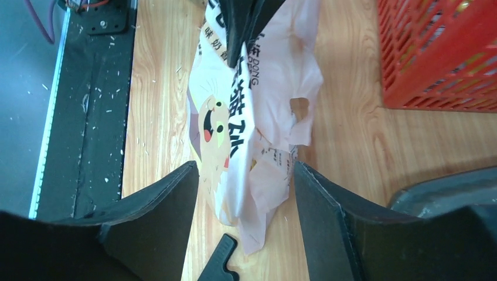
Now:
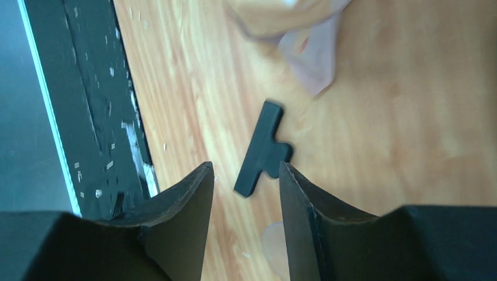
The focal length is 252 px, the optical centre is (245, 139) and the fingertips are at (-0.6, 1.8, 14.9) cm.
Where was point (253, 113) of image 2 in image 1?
[213, 242]
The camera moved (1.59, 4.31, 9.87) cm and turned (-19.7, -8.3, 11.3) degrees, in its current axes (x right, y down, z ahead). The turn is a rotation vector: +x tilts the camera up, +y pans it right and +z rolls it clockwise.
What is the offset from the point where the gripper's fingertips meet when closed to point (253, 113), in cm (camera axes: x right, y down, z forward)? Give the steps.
In image 1: (213, 242)
Lens distortion: small
With the camera's turn undone = (213, 242) rotated by (19.7, 8.3, -11.3) degrees = (262, 151)
Disparity in y = 151 − 113 = 38 px
Pixels from centre = 151 − 139 = 12 px
Depth = (focal length × move down − pixels from centre × move ahead) ÷ disparity = (252 × 4.31 − 12 × 9.87) ÷ 38 = (1086.12 − 118.44) ÷ 38 = 967.68 ÷ 38 = 25.5 cm
Right of the camera = (x − centre x) × depth ÷ focal length = (253 − 245) × 25.5 ÷ 252 = 0.8 cm
Down from the camera = (y − centre y) × depth ÷ focal length = (113 − 139) × 25.5 ÷ 252 = -2.6 cm
From the fingertips = (right, down, depth) − fingertips = (0.8, -2.6, 25.5) − (-0.6, 1.8, 14.9) = (1.4, -4.4, 10.6) cm
Would closing now pinch that exact spot? no
